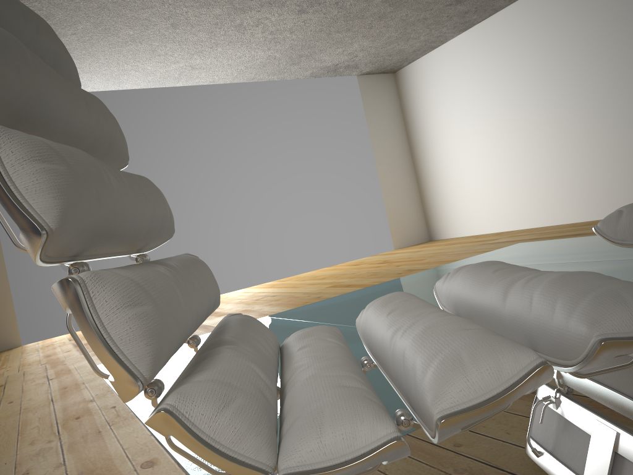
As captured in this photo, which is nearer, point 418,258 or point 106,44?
point 106,44

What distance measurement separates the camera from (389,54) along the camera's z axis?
685 cm

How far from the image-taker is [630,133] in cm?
509

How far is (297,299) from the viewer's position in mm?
4329

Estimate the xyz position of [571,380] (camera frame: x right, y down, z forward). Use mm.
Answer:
(414, 259, 890)

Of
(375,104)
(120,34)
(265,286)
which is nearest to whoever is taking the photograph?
(120,34)

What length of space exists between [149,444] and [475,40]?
6085mm

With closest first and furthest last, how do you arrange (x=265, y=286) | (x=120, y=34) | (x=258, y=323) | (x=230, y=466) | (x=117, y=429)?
(x=230, y=466)
(x=258, y=323)
(x=117, y=429)
(x=120, y=34)
(x=265, y=286)

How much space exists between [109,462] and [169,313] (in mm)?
1183

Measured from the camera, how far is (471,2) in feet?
18.5

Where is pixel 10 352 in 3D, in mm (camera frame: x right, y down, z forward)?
(-2727, 1175, 4888)

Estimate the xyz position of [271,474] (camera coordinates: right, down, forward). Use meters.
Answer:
(-0.04, 0.23, 0.49)

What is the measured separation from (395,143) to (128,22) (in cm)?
425

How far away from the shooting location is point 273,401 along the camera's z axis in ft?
1.96

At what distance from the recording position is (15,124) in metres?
0.62

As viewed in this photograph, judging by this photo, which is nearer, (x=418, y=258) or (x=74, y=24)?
(x=74, y=24)

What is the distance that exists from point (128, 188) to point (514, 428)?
0.95 m

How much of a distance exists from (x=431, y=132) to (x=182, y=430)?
23.7ft

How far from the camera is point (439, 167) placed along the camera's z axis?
7388 mm

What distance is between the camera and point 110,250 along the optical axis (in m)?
0.74

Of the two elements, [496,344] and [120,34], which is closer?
[496,344]

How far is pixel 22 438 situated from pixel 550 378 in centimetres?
201

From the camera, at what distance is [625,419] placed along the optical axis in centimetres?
112
